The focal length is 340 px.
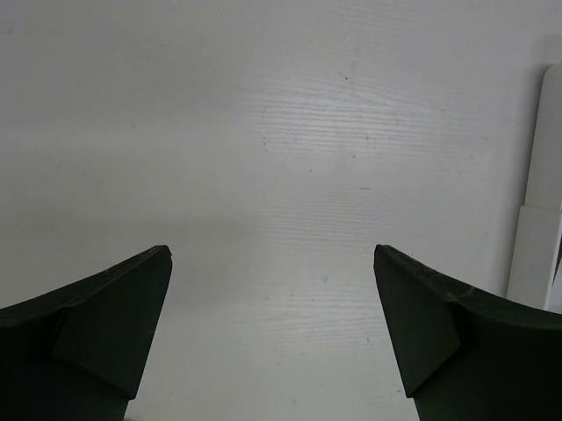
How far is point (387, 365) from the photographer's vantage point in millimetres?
343

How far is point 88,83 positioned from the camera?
9.77 inches

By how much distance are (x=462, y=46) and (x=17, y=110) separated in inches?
14.06

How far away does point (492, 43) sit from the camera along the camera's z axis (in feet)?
0.98

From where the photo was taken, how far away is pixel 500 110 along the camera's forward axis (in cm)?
31.4

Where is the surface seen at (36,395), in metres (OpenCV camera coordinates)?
(-0.052, 0.038, 0.071)

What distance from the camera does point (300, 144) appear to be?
11.24 inches

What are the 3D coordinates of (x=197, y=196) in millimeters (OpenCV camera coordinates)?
(-70, -16, 277)

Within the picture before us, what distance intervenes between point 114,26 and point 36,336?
0.25 m

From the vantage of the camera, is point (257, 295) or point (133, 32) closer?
point (133, 32)

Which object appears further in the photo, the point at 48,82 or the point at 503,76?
the point at 503,76

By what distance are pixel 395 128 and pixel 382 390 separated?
0.850ft

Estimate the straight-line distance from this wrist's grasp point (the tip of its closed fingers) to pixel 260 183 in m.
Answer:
0.14

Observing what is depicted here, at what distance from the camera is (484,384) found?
0.07m

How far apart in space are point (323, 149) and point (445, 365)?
0.736 ft

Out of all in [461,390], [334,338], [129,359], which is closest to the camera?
[461,390]

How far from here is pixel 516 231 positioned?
0.34 m

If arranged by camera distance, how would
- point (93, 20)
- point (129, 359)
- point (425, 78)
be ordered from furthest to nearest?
1. point (425, 78)
2. point (93, 20)
3. point (129, 359)

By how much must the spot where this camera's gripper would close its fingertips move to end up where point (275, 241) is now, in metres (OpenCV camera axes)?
(-0.001, 0.006, 0.147)

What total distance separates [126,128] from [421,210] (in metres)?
0.26

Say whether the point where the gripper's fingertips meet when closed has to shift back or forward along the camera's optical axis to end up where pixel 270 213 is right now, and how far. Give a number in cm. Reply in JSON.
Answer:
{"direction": "forward", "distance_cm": 14.2}

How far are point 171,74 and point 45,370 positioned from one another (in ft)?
0.77

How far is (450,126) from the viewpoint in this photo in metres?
0.31

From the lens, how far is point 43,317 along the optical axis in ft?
0.24

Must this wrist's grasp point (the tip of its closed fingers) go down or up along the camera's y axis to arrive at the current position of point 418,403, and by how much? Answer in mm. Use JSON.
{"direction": "down", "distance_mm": 41}

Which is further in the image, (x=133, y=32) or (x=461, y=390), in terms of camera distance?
(x=133, y=32)

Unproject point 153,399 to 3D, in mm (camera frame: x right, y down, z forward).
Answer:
(-116, 164, 303)
